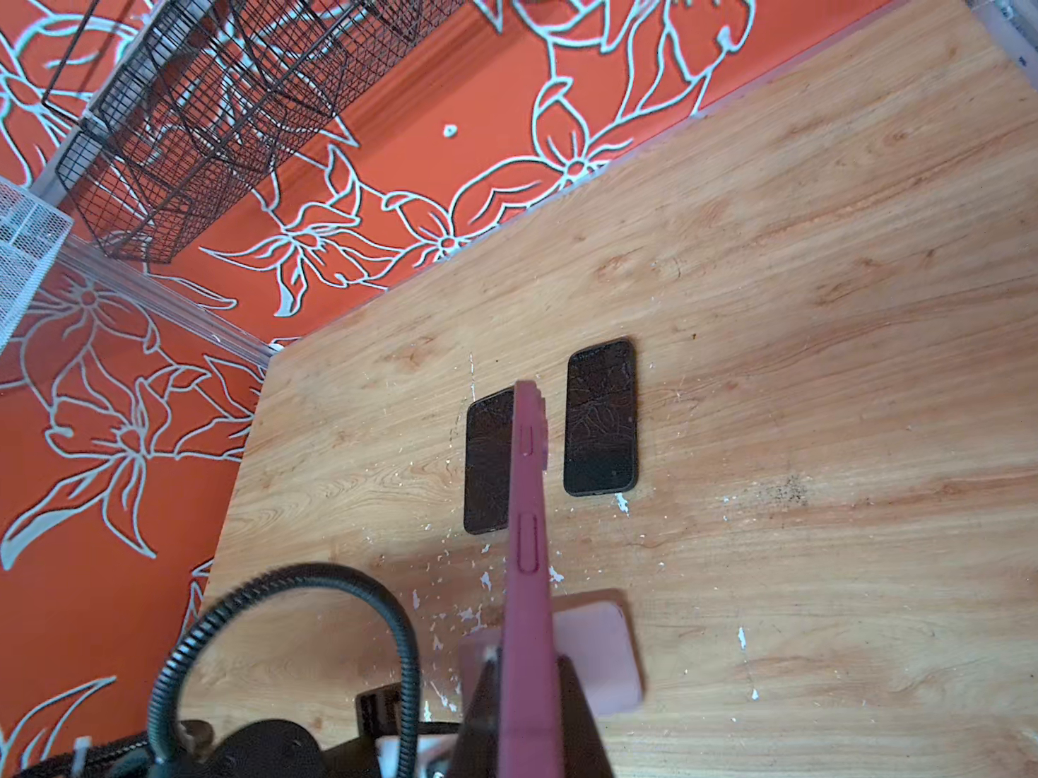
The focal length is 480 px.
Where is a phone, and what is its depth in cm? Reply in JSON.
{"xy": [601, 369], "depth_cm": 48.9}
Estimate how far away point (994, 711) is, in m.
0.26
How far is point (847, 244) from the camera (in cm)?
40.7
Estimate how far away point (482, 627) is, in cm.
45.8
